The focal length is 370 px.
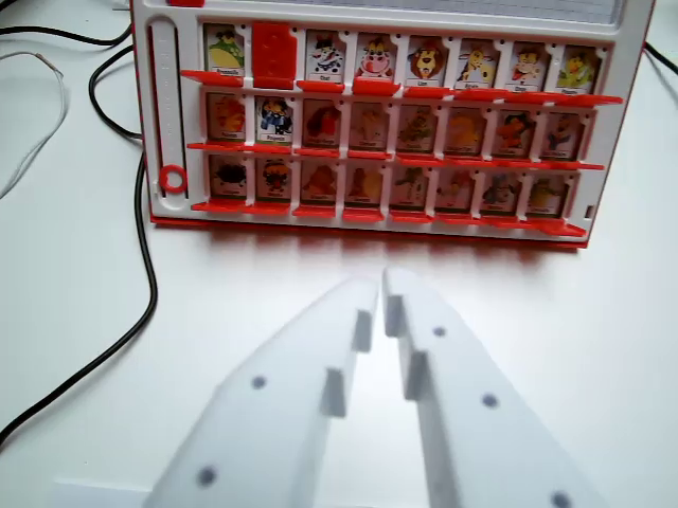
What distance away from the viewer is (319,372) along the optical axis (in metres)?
0.07

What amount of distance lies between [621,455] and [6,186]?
0.45 m

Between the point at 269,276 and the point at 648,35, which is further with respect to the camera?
the point at 648,35

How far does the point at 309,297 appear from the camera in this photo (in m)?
0.24

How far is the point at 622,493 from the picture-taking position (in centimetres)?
19.3

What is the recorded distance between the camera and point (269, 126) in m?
0.24

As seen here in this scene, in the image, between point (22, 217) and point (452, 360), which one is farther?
point (22, 217)

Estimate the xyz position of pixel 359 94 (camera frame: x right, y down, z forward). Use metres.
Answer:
(0.010, -0.093, 0.229)

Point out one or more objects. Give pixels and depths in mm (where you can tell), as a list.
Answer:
- red ring marker [173, 178]
- white tabletop [64, 349]: 220 mm

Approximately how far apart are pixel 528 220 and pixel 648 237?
100mm

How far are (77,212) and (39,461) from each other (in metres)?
0.16

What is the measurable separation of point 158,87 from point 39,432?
8.29 inches

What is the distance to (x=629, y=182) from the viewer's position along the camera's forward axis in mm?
297

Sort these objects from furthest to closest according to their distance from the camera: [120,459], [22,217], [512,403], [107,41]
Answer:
[107,41] > [22,217] > [120,459] > [512,403]

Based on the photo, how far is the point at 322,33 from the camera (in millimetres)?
224

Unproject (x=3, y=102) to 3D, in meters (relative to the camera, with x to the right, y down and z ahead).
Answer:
(-0.300, -0.126, 0.319)

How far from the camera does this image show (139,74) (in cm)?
22.8

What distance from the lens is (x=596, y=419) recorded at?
21.2 centimetres
